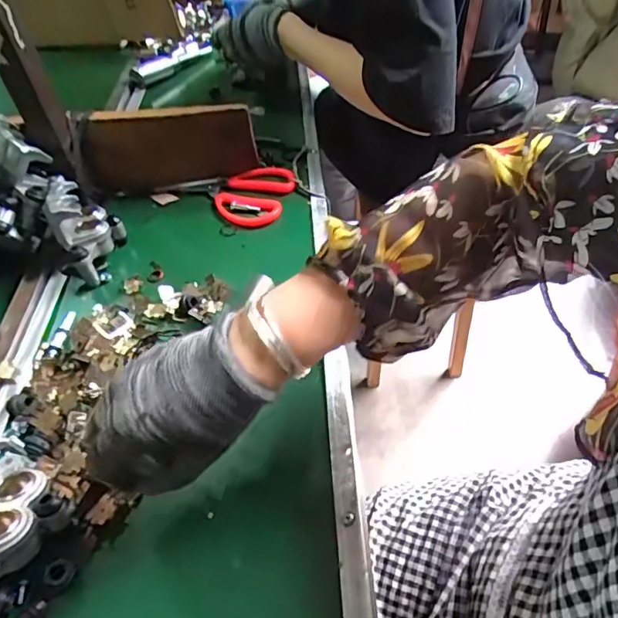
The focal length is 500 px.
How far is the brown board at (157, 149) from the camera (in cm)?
58.7
